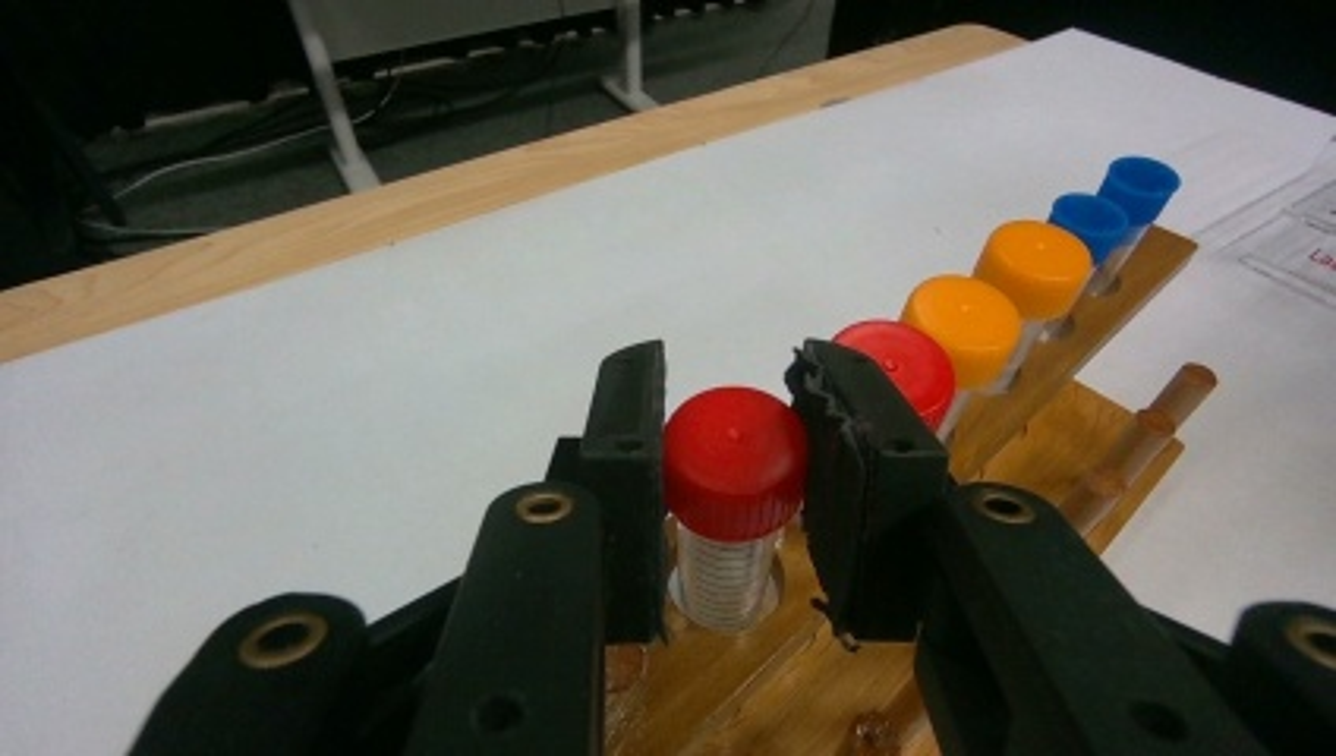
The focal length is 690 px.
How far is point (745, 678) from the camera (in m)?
0.116
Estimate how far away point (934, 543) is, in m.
0.073
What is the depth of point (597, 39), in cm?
217.7
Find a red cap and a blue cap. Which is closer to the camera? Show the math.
Red cap: pixel (735, 439), depth ≈ 9.4 cm
Blue cap: pixel (1142, 181), depth ≈ 17.1 cm
Compare the depths: 9.4 < 17.1
Closer: red cap
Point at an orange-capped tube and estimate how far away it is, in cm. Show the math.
Pixel: (1031, 263)
Opposite edges: (976, 268), (1044, 320)
Apparent size = √((1044 - 976)² + (320 - 268)²) = 86 px
True size ≈ 1.7 cm
Distance from the camera = focal length × true size / apparent size = 690 × 1.7 / 86 = 13.6 cm
